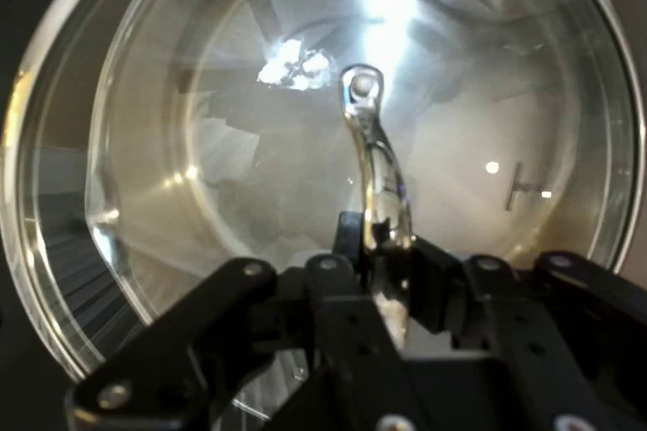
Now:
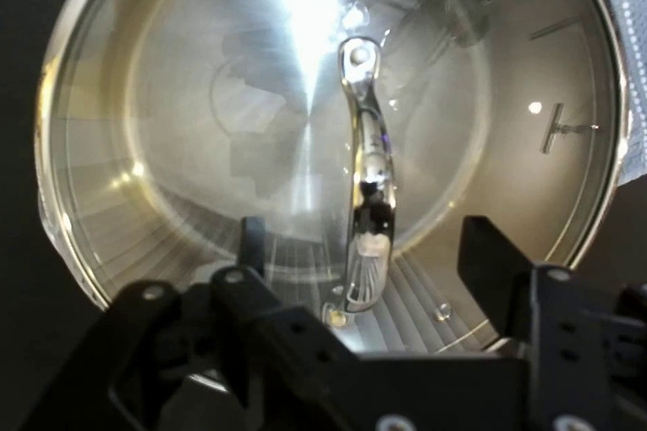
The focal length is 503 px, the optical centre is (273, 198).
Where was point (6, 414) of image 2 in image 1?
[53, 399]
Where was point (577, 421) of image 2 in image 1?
on the gripper
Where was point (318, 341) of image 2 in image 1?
on the gripper
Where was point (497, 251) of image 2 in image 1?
on the gripper
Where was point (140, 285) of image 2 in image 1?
on the gripper
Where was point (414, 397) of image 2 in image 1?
on the gripper
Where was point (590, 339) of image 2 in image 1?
on the gripper
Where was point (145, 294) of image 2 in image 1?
on the gripper
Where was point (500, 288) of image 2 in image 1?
on the gripper
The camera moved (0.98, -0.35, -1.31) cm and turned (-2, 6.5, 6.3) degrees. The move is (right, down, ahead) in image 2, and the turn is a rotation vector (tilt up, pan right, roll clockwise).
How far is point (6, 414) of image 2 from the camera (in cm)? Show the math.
Match in image 1: (53, 399)
Lens distortion: small
Without the rotation = (53, 399) rotated by (2, -6.5, -6.3) degrees = (9, 416)
Disparity in x = 9 - 6 = 3 px, too small to triangulate
Depth: about 40.4 cm
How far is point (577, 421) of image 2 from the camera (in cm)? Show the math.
Match in image 1: it moves with the camera, so can't triangulate
Depth: about 7.1 cm
